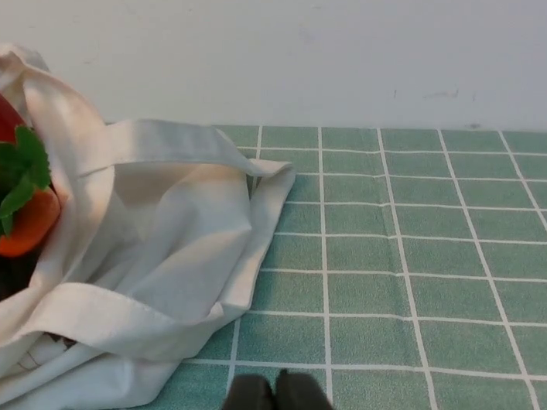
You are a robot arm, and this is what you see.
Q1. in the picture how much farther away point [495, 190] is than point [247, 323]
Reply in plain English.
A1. The gap is 6.1 inches.

